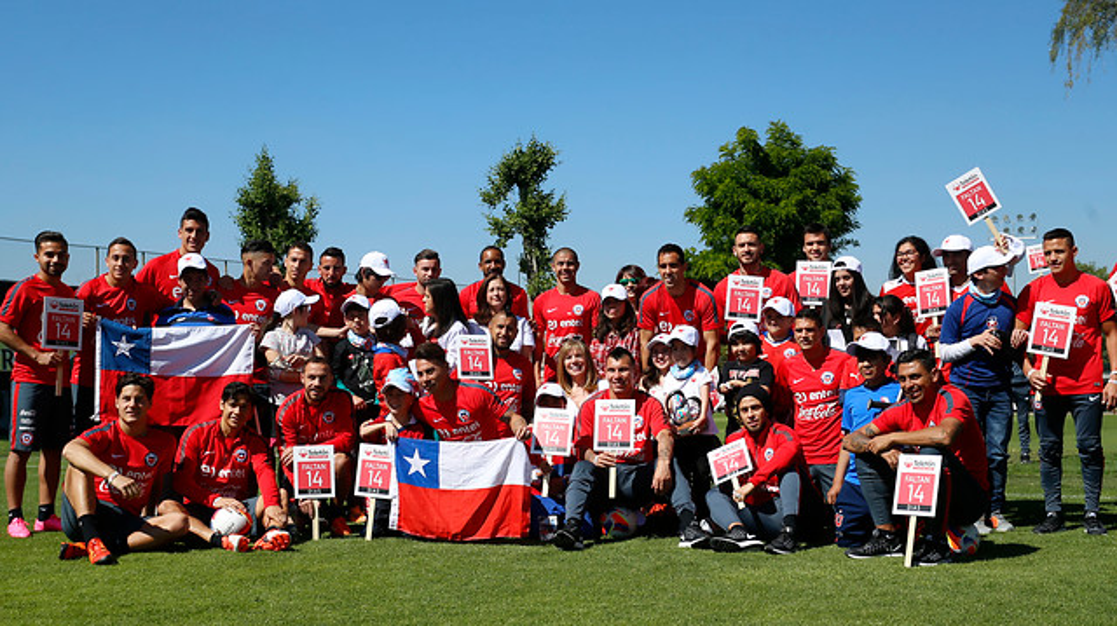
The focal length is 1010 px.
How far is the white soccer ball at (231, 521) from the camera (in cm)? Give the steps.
Opposite edges: (210, 521), (252, 521)
Physical size ≈ 31.8 cm
Apparent size = 252 - 210 = 42 px
Depth = focal length × physical size / apparent size = 1010 × 31.8 / 42 = 764.7 cm
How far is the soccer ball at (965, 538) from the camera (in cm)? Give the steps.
Opposite edges: (946, 536), (980, 536)
Physical size ≈ 23.3 cm
Apparent size = 980 - 946 = 34 px
Depth = focal length × physical size / apparent size = 1010 × 23.3 / 34 = 692.1 cm
